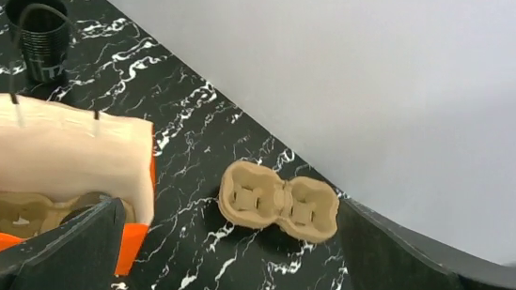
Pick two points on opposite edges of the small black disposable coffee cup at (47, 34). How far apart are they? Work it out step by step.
Real span ≈ 7.6 cm
Edge pixels: (19, 41), (69, 30)
Apparent span = sqrt((69 - 19)^2 + (41 - 30)^2) = 51 px
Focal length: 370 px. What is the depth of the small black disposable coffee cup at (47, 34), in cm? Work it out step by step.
Distance from the camera = focal length * real span / apparent span = 370 * 7.6 / 51 = 55.1 cm
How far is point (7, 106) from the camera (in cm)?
35.3
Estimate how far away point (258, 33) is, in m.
0.630
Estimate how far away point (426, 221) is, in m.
0.688
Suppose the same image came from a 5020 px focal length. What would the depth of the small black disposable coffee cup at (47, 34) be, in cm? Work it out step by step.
Distance from the camera = focal length * real span / apparent span = 5020 * 7.6 / 51 = 748.1 cm
